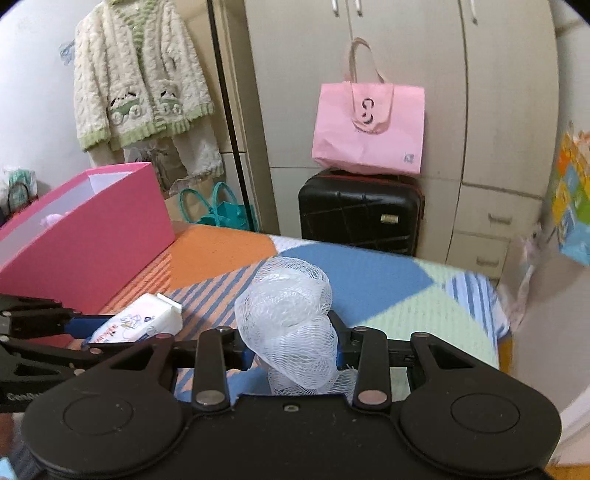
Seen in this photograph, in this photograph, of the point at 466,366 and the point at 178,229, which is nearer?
the point at 466,366

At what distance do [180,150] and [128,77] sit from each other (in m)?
0.454

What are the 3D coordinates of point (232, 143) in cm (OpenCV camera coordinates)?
(-17.8, -34.4, 77.3)

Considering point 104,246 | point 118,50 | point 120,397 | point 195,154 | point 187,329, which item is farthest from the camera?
point 195,154

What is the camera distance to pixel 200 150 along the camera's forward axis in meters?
1.136

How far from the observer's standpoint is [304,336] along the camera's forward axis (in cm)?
10.5

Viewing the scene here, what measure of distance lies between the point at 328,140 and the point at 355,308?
649 millimetres

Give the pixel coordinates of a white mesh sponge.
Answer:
[288,325]

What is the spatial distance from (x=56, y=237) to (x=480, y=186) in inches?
41.25

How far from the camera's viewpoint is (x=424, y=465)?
0.116ft

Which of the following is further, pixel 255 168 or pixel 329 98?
pixel 255 168

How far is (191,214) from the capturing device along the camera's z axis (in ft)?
3.636

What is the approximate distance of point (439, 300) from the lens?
219mm

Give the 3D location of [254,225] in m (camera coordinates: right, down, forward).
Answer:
(-0.154, -0.134, 1.165)

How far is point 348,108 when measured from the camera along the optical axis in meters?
0.704

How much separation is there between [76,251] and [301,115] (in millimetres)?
840

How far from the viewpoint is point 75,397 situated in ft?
0.142

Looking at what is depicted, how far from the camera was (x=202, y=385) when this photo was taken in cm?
6.2
